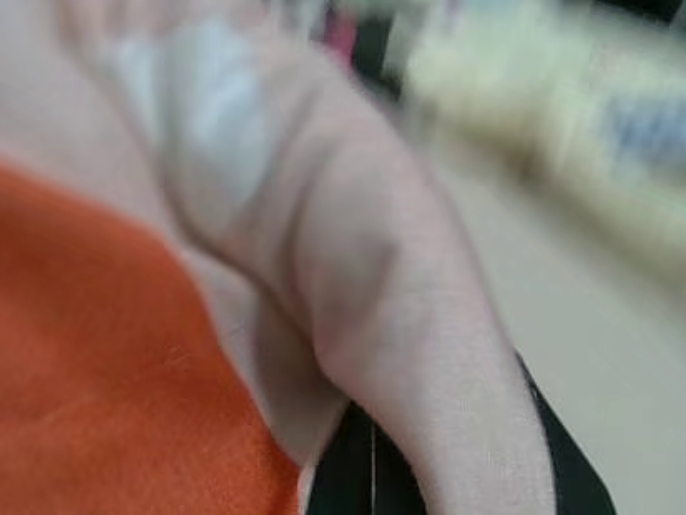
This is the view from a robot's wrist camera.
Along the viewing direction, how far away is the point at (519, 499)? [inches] 2.6 in.
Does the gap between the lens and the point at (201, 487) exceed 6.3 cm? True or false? True
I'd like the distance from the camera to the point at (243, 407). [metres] I'd estimate 0.090 m.
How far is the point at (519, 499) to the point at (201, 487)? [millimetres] Roughly 42 mm in a straight line.
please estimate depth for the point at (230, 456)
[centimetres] 8.6 cm.
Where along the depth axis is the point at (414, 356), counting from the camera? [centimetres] 7.2 cm, roughly.
